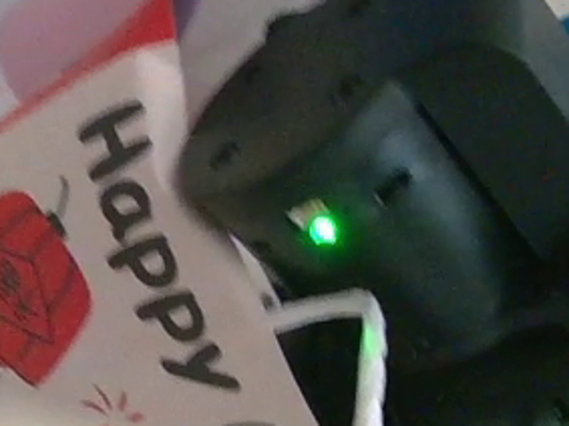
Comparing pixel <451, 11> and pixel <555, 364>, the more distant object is pixel <555, 364>.
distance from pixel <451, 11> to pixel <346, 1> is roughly 0.033 m
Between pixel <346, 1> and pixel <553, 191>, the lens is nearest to pixel <553, 191>.
